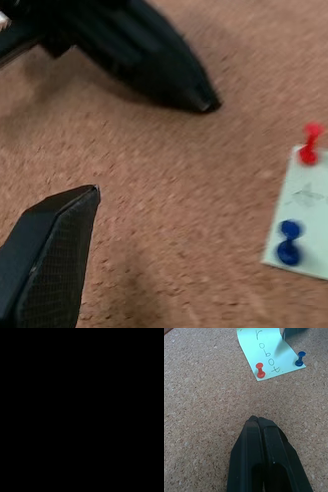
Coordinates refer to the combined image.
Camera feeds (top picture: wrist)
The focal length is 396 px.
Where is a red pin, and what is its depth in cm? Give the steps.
Pixel: (309, 147)
Opposite edges: (306, 164), (313, 123)
Apparent size = sqrt((313 - 306)**2 + (164 - 123)**2) = 42 px
Real size ~ 1.5 cm
Depth = focal length * real size / apparent size = 396 * 1.5 / 42 = 14.1 cm
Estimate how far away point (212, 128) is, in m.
0.157
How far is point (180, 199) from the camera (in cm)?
13.4
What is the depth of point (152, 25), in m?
0.156
